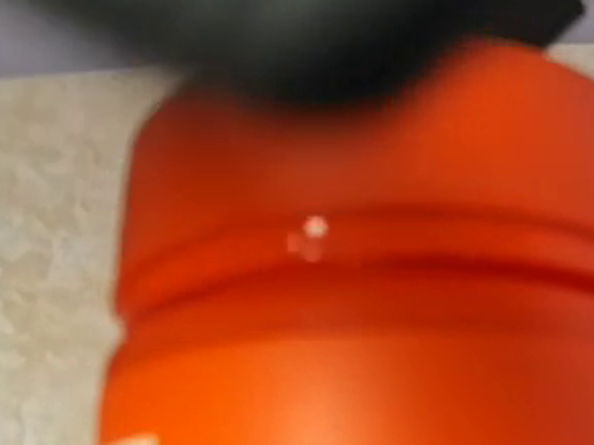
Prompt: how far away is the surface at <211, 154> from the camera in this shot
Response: 7.7 cm

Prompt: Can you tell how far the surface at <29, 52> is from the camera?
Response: 68.0 cm

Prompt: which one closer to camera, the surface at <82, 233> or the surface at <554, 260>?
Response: the surface at <554, 260>

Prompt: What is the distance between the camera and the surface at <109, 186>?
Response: 56.7 cm

